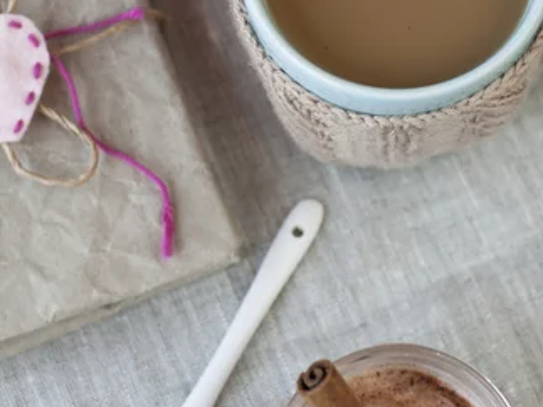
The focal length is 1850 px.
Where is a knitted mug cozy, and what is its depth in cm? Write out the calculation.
Location: (394, 132)
Opposite edges: (269, 98), (532, 84)
Span in the image = √((532 - 269)² + (98 - 84)²) = 263 px
Physical span ≈ 8.0 cm
Distance from the camera = focal length × physical span / span in the image = 1850 × 8.0 / 263 = 56.3 cm
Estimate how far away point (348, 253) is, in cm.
62.8
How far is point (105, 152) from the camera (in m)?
0.613
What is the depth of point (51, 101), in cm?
61.6
